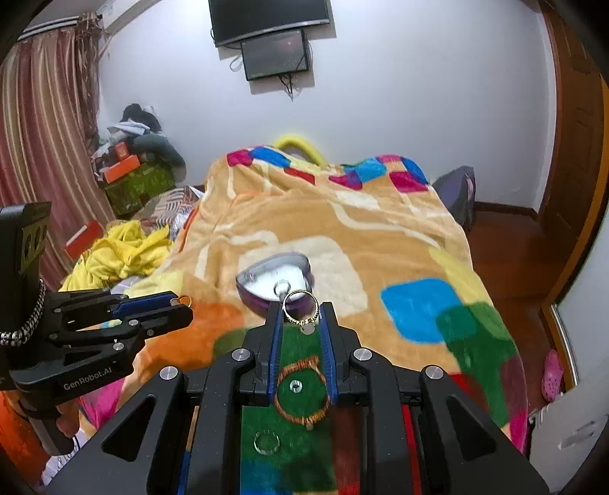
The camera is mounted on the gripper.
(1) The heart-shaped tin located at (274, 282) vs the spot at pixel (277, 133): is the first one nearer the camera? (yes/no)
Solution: Yes
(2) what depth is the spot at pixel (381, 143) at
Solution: 1.33 m
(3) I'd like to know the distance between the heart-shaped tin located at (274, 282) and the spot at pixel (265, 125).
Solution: 1.41 m
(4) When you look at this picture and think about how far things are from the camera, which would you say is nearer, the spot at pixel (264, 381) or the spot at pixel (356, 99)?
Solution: The spot at pixel (264, 381)
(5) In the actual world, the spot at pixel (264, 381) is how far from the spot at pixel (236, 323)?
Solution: 0.22 m
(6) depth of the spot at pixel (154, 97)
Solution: 1.30 m
